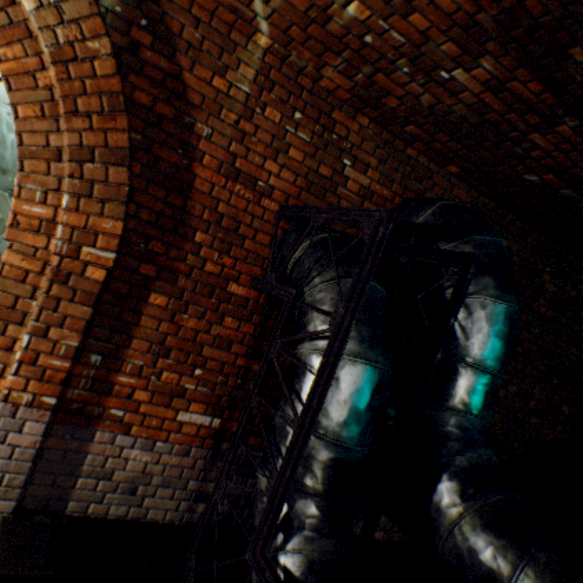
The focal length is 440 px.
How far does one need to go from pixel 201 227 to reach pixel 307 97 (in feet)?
4.48

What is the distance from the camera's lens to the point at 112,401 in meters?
3.22

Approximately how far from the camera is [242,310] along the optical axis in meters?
3.60

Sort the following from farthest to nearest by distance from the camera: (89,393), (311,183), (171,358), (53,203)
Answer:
(311,183) → (171,358) → (89,393) → (53,203)

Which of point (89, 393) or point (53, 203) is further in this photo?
point (89, 393)

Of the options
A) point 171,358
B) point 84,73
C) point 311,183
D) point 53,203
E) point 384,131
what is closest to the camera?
point 84,73

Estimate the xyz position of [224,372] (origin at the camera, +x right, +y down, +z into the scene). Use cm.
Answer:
(-56, 66, 363)

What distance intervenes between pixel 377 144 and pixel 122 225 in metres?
2.33

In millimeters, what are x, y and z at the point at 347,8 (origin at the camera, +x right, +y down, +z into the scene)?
(347, -1788, 2750)

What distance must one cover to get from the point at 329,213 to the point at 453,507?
1985 mm

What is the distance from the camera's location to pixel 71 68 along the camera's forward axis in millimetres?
2575

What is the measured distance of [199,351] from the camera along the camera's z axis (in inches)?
137

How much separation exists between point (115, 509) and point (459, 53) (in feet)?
13.4

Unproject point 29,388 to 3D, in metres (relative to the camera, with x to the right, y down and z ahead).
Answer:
(-1.74, 0.64, 2.84)

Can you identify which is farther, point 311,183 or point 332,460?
point 311,183

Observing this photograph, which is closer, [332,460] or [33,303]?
[332,460]

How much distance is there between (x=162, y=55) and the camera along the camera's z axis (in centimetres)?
292

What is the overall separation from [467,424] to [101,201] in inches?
113

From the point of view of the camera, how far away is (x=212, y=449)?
3.71m

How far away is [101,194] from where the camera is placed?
9.16 ft

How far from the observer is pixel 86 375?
309 cm

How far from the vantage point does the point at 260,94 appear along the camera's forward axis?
3.32 meters

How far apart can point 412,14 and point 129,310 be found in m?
2.69
